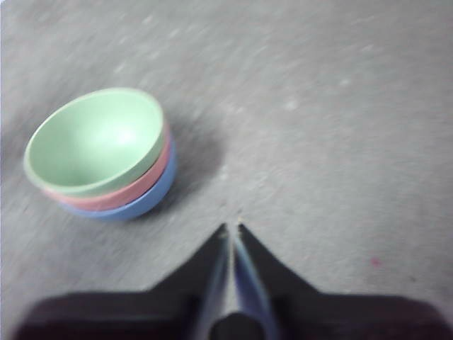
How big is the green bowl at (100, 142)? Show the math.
Actual size ≈ 14.8 cm
Edges: (25, 172), (163, 117)
Size in pixels = √((163 - 25)² + (172 - 117)²) = 149 px
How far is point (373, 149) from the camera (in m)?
0.41
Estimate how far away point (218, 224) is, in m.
0.39
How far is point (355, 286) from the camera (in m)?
0.33
